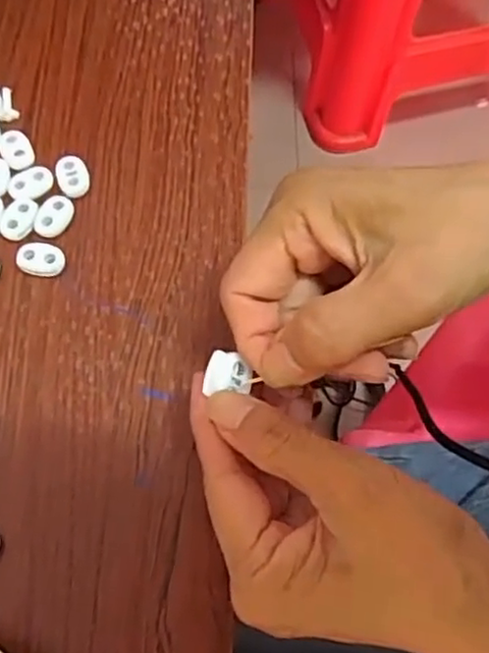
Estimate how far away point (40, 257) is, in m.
0.310
